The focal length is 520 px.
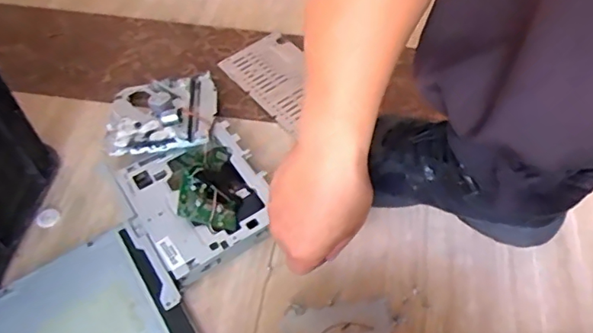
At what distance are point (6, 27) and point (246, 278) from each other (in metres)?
0.49

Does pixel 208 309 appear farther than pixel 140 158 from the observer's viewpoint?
No

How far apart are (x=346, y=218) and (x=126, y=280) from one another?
226 mm

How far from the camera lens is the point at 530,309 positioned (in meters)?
0.47

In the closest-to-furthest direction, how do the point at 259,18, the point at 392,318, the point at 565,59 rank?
the point at 565,59 → the point at 392,318 → the point at 259,18

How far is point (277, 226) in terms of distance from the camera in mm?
413

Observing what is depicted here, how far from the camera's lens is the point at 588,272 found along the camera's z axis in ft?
1.60

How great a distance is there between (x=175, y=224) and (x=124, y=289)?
74mm

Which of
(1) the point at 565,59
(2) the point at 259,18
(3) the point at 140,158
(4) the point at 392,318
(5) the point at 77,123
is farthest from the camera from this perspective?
(2) the point at 259,18

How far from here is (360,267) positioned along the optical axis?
1.616 feet

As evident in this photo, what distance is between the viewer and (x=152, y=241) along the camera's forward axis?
1.584 ft

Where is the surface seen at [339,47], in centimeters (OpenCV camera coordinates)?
(2.7, -7.6, 33.2)

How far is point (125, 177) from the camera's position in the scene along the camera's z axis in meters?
0.53

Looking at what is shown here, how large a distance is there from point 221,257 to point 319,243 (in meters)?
0.12

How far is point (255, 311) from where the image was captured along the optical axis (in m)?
0.47

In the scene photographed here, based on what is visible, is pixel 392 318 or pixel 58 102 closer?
pixel 392 318

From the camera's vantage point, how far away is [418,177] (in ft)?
1.56

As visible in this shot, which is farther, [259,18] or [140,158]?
[259,18]

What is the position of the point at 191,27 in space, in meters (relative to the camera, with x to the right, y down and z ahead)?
(-0.139, -0.184, 0.698)

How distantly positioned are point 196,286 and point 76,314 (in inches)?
4.18

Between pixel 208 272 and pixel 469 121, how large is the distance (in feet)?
0.91

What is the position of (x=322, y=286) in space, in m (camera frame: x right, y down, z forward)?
(0.024, 0.111, 0.481)

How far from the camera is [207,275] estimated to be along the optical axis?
492mm
